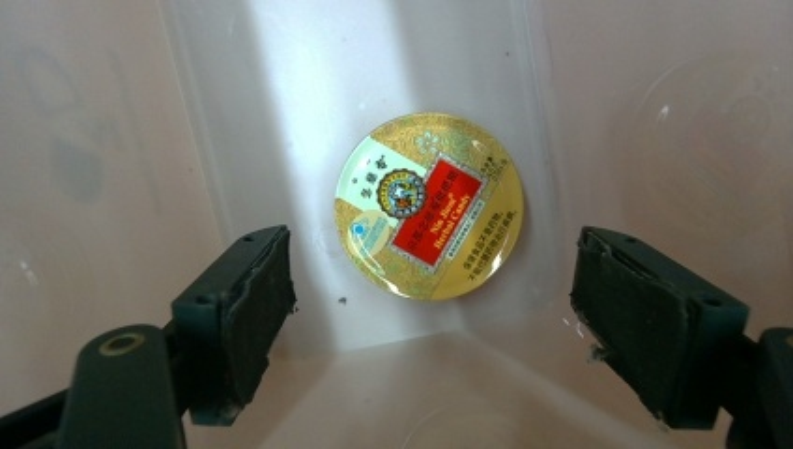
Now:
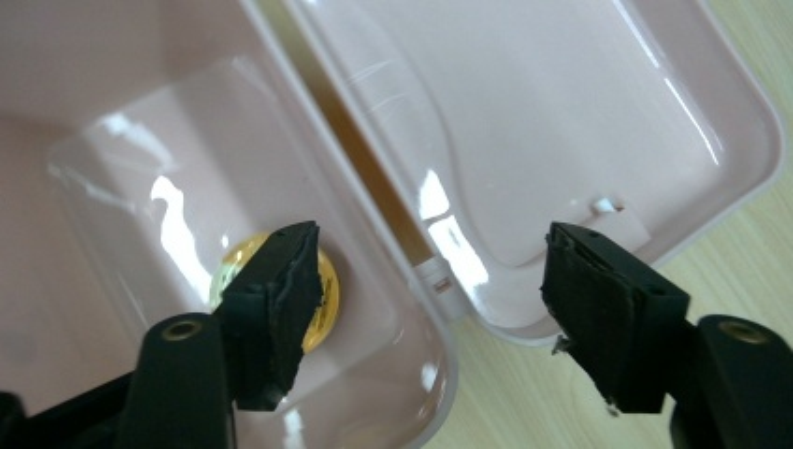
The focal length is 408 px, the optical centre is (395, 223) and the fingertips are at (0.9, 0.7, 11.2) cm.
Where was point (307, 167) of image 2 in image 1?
[516, 37]
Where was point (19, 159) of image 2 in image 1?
out of view
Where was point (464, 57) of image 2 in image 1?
out of view
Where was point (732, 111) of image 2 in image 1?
out of view
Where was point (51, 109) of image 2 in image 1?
out of view
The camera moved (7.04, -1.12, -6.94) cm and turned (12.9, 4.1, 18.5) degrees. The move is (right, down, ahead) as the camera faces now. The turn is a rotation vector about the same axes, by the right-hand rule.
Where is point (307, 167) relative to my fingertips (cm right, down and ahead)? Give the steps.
Same point in image 1: (516, 37)
Lens distortion: small
With the camera's turn undone = (516, 37) rotated by (-12.9, -4.1, -18.5) degrees = (432, 119)
Disparity in x = 432 − 307 = 125 px
Pixels from centre = 432 − 395 = 37 px
Depth = (focal length × move right − pixels from centre × move ahead) ÷ disparity = (408 × 7.04 − 37 × (-6.94)) ÷ 125 = (2872.32 − (-256.78)) ÷ 125 = 3129.1 ÷ 125 = 25.0 cm
Right of the camera = (x − centre x) × depth ÷ focal length = (307 − 395) × 25.0 ÷ 408 = -5.4 cm
Down from the camera = (y − centre y) × depth ÷ focal length = (167 − 223) × 25.0 ÷ 408 = -3.4 cm
Offset = (right, down, depth) − fingertips = (-5.4, -3.4, 25.0) − (0.9, 0.7, 11.2) = (-6.3, -4.1, 13.8) cm
Between the fingers? no
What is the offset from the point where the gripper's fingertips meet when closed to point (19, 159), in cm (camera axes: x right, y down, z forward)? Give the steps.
Same point in image 1: out of view, so can't triangulate
Depth by eye ≈ 22.0 cm
Right of the camera ≈ -20.5 cm
Down from the camera ≈ -3.5 cm
Offset = (right, down, depth) − fingertips = (-20.5, -3.5, 22.0) − (0.9, 0.7, 11.2) = (-21.4, -4.2, 10.8) cm
Between the fingers? no
